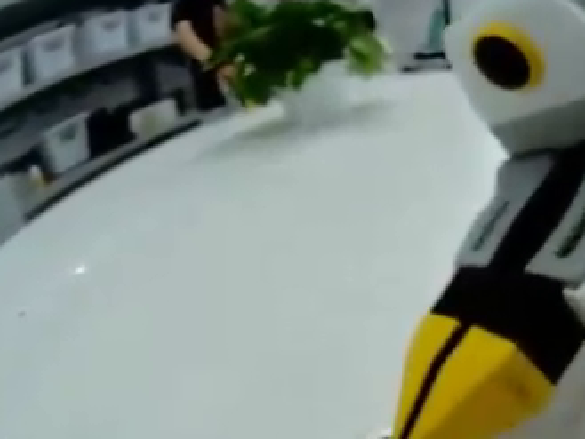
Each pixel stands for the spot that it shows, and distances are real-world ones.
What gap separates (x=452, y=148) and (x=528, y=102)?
372mm

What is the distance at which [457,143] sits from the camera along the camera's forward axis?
47.6 cm

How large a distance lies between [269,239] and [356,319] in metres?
0.14

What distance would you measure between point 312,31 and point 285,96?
15.5cm

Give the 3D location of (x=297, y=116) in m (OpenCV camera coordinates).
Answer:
(0.004, -0.218, 0.783)

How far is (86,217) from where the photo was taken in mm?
617

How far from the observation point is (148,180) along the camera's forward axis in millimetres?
706

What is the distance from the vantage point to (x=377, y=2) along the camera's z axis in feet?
14.60

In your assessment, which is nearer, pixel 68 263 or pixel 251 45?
pixel 68 263

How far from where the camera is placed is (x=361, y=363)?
6.98 inches

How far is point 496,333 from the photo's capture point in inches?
3.48

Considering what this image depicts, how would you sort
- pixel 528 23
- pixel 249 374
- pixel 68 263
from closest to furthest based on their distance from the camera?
pixel 528 23
pixel 249 374
pixel 68 263

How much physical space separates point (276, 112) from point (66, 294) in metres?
0.82

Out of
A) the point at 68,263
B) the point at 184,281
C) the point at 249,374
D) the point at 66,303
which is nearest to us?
the point at 249,374

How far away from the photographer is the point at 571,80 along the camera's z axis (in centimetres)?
9.1

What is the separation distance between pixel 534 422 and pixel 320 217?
0.830ft

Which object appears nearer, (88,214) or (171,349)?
(171,349)

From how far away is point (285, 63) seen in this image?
696 millimetres

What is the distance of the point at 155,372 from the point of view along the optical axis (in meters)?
0.21

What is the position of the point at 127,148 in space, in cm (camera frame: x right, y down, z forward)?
(-99.1, -45.0, 207.3)

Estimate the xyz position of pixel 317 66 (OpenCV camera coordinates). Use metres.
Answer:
(0.034, -0.300, 0.700)

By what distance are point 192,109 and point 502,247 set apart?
2.94 meters

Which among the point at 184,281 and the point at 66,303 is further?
the point at 66,303
